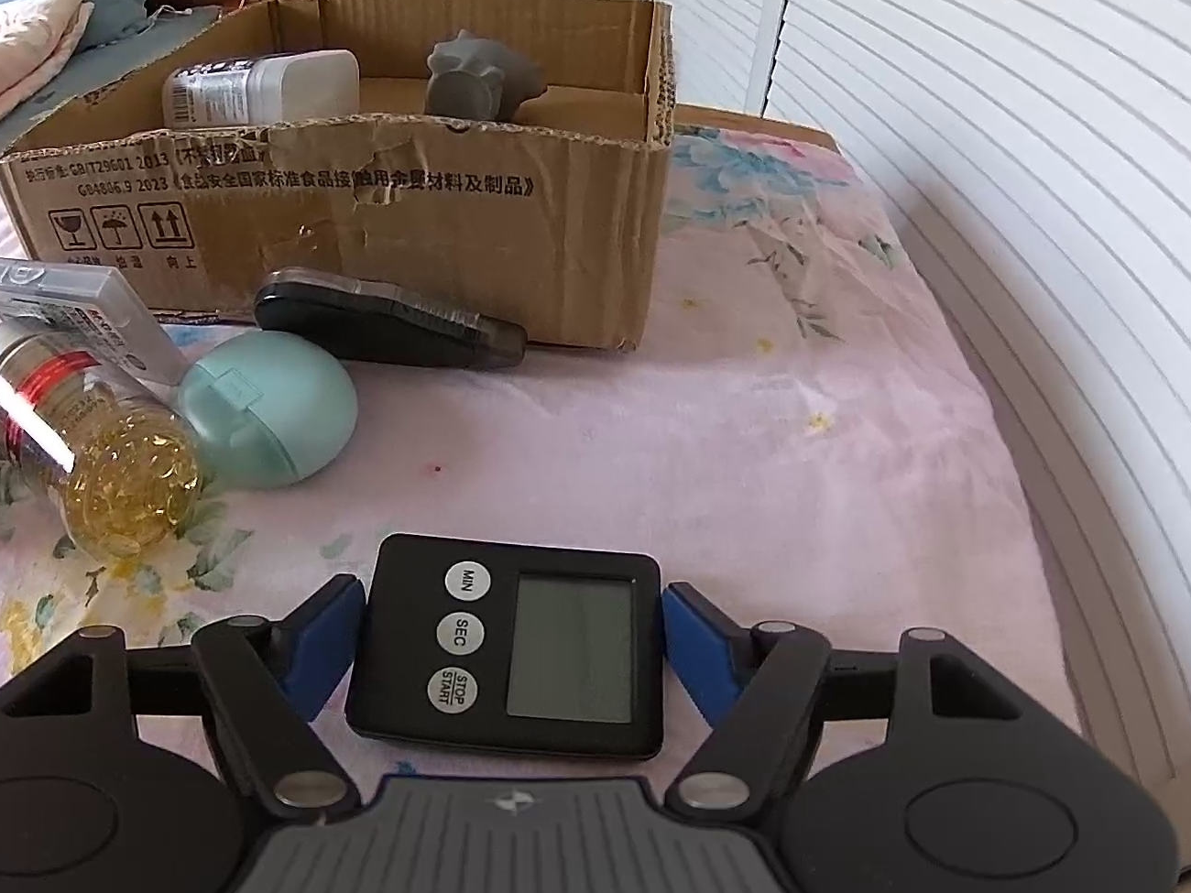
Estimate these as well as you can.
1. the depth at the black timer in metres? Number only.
0.127
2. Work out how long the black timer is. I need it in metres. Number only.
0.059
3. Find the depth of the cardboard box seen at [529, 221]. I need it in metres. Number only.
0.187
